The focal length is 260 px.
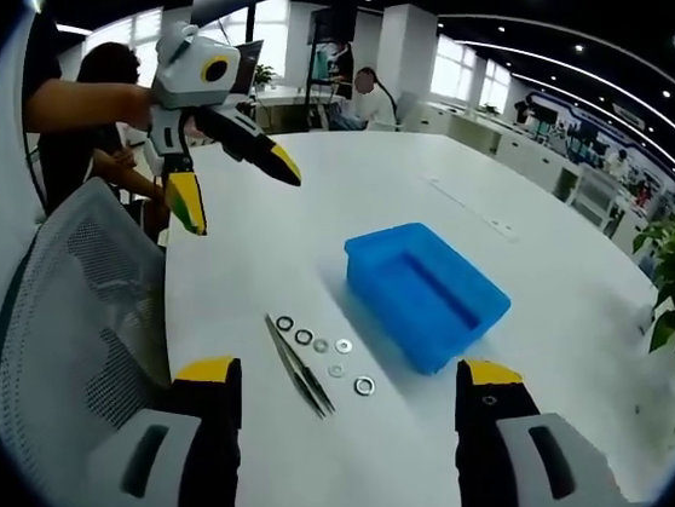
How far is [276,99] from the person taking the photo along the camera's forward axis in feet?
6.48

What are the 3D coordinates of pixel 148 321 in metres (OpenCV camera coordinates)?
(-0.241, 0.086, 0.252)

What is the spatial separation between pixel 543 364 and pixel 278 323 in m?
0.32

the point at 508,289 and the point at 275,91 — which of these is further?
the point at 275,91

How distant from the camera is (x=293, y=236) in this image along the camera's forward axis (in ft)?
1.22

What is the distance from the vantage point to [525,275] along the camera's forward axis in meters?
0.35

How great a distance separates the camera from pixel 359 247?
29.7 centimetres

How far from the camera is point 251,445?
0.514 ft

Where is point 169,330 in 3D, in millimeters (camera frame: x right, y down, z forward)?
(-184, 85, 227)

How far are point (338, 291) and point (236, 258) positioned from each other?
0.14 m

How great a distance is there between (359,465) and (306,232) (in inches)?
12.30

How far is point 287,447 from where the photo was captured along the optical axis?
0.16 meters

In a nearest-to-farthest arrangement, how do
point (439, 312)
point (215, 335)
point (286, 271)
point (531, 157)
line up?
point (215, 335), point (439, 312), point (286, 271), point (531, 157)

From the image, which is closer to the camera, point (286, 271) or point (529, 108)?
point (286, 271)

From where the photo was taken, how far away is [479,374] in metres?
0.08

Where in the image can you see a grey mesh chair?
(73, 303)

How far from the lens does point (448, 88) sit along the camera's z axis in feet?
13.41

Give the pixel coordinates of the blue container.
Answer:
[422, 333]

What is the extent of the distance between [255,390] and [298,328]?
8.0 centimetres

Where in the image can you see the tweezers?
[303,369]
